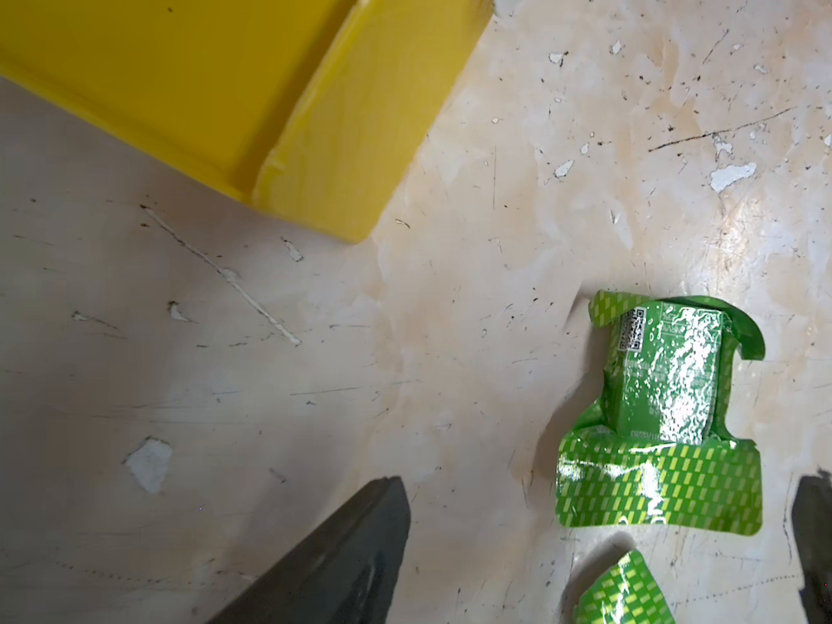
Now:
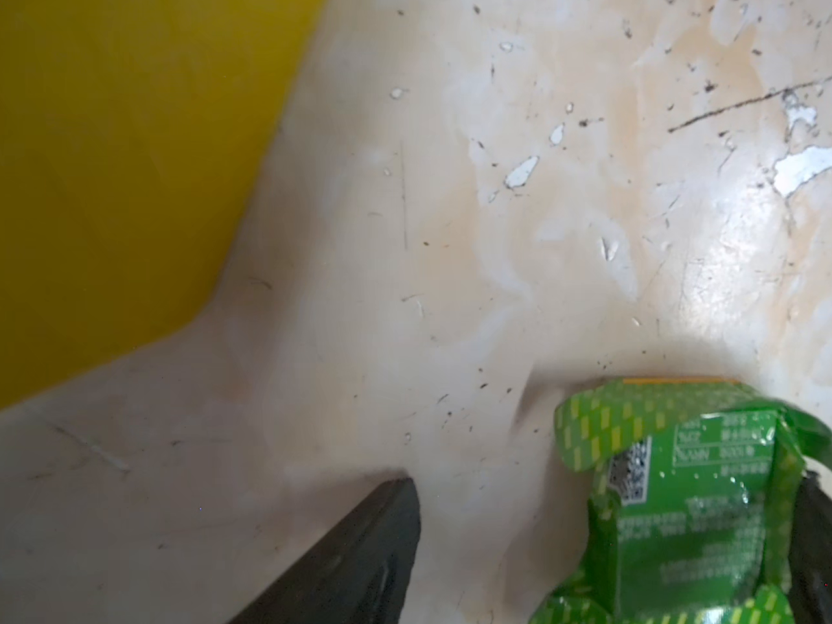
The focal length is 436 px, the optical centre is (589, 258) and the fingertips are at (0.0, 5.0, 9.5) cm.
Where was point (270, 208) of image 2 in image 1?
[415, 180]
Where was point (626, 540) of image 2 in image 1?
[628, 376]
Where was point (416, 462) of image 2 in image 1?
[488, 351]
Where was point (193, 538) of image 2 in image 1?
[332, 397]
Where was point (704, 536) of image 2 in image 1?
[677, 386]
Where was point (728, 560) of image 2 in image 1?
[692, 408]
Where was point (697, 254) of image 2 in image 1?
[668, 224]
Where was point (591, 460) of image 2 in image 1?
[610, 319]
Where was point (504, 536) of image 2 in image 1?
[545, 412]
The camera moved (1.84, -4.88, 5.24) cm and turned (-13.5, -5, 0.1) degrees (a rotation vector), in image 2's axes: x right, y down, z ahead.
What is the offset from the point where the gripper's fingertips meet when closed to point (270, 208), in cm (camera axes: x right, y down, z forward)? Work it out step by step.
Match in image 1: (415, 180)
Lens distortion: small
With the camera's turn undone = (415, 180) rotated by (13.5, 5, -0.1) degrees = (447, 72)
Disparity in x = 447 - 270 = 177 px
Pixels from centre = 447 - 589 = -142 px
Depth = (focal length * move right - pixels from centre * move ahead) / disparity = (436 * 1.84 - (-142) * 5.24) / 177 = (802.24 - (-744.08)) / 177 = 1546.32 / 177 = 8.7 cm
Right of the camera = (x - centre x) * depth / focal length = (270 - 589) * 8.7 / 436 = -6.4 cm
Down from the camera = (y - centre y) * depth / focal length = (208 - 258) * 8.7 / 436 = -1.0 cm
From the fingertips = (right, down, depth) - fingertips = (-6.4, -1.0, 8.7) - (0.0, 5.0, 9.5) = (-6.4, -6.0, -0.8) cm
Would the fingertips close on that exact spot? no
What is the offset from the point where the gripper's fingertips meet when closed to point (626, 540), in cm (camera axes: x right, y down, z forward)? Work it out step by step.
Match in image 1: (628, 376)
Lens distortion: small
With the camera's turn undone = (628, 376) rotated by (13.5, 5, -0.1) degrees = (665, 271)
Disparity in y = 271 - 540 = -269 px
Pixels from centre = 271 - 258 = 13 px
Depth = (focal length * move down - pixels from centre * move ahead) / disparity = (436 * (-4.88) - 13 * 5.24) / (-269) = (-2127.68 - 68.12) / (-269) = -2195.8 / (-269) = 8.2 cm
Right of the camera: about 0.7 cm
Down from the camera: about 5.0 cm
From the fingertips = (right, down, depth) - fingertips = (0.7, 5.0, 8.2) - (0.0, 5.0, 9.5) = (0.7, 0.0, -1.3) cm
Would the fingertips close on that exact spot? yes
